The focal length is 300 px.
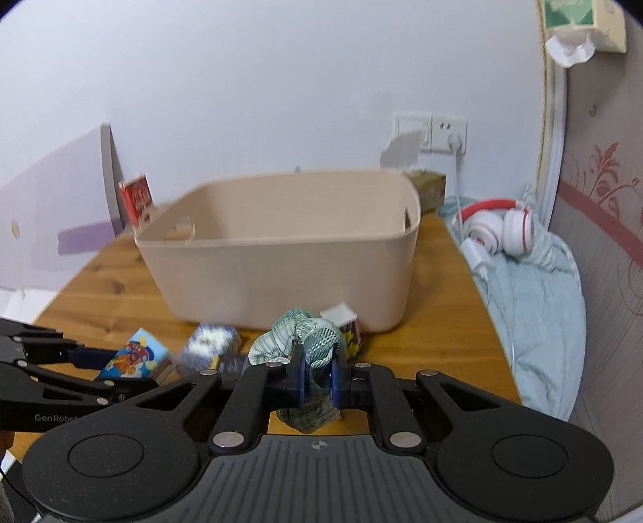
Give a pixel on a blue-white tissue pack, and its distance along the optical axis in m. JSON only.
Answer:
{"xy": [209, 348], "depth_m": 0.255}

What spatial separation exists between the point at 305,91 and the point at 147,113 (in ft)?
1.44

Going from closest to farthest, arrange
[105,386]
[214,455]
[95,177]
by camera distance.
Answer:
1. [214,455]
2. [105,386]
3. [95,177]

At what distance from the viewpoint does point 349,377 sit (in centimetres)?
9.8

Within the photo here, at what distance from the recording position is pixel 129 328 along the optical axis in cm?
34.7

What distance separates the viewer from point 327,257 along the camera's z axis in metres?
0.24

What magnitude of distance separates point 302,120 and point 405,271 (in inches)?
20.99

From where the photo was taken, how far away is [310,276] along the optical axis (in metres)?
0.25

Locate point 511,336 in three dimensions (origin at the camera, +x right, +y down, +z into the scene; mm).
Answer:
(317, 87, 413)

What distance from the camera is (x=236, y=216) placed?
44.9 cm

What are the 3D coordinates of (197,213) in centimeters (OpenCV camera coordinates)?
(-17.7, -10.2, 40.9)

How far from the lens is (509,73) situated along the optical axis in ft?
1.52

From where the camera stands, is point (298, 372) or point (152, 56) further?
point (152, 56)

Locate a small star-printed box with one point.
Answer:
(346, 328)

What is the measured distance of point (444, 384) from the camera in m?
0.08

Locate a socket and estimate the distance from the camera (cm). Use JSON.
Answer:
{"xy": [446, 133], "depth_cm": 58.8}

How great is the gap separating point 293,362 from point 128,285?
0.45 m

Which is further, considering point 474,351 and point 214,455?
point 474,351

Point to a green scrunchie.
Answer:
(310, 338)

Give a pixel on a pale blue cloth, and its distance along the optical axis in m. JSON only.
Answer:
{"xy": [539, 306], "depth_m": 0.427}

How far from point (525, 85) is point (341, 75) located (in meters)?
0.45

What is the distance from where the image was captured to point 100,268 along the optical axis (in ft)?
1.64
